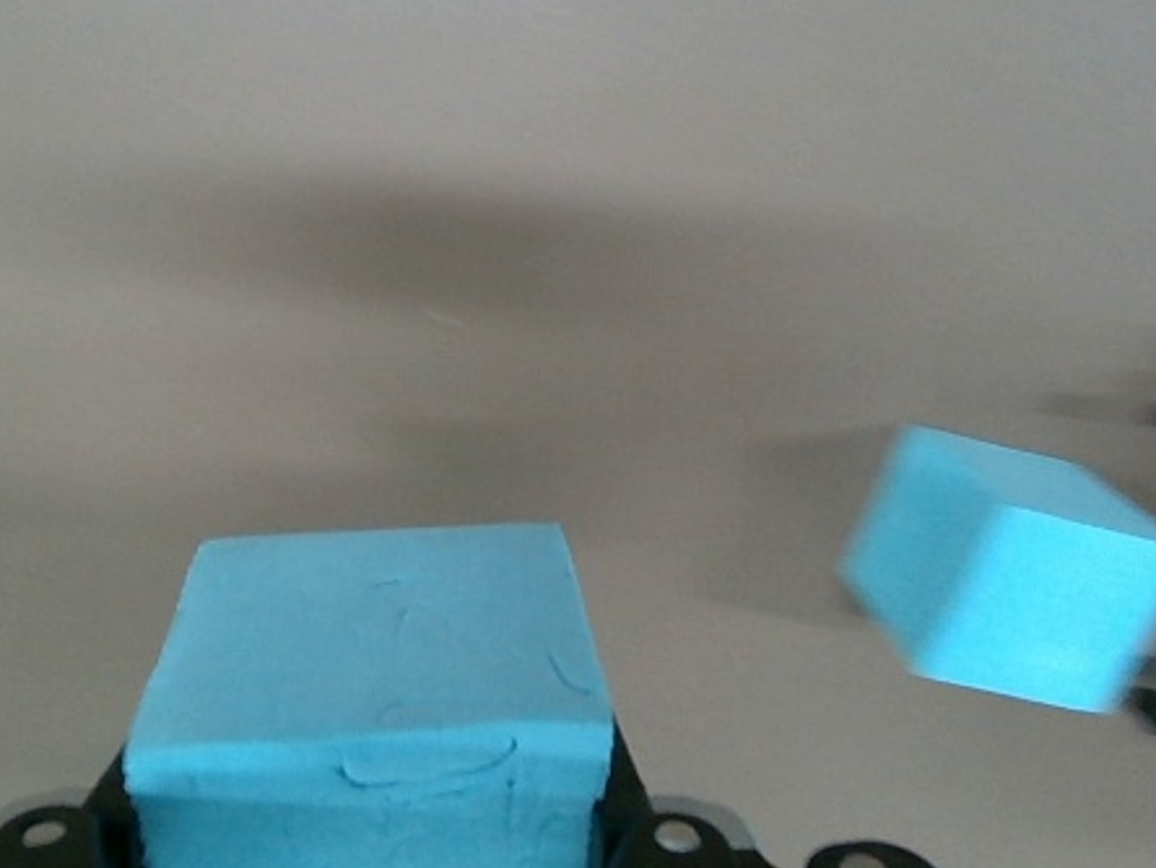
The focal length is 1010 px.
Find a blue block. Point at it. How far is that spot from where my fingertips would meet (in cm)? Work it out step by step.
Where the fingertips would meet: at (383, 740), depth: about 16.4 cm
Blue block: at (372, 736), depth: about 12.5 cm
Forward = object depth - fingertip depth = 12.5 - 16.4 = -3.9 cm
Right of the fingertips: about 0.1 cm
Down from the fingertips: about -1.6 cm
Distance = sqrt(forward^2 + right^2 + down^2) = sqrt((-3.9)^2 + 0.1^2 + (-1.6)^2) = 4.2 cm
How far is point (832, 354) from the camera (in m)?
0.33
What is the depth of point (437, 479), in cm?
33.9
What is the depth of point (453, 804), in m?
0.12
